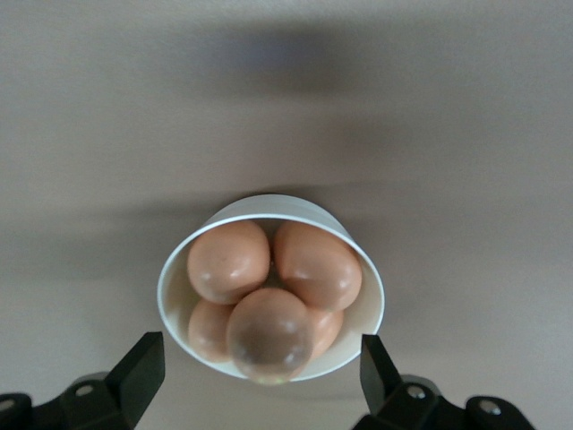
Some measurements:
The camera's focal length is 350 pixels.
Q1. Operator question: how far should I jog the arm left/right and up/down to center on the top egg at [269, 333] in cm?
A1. 0.2 cm right and 0.8 cm up.

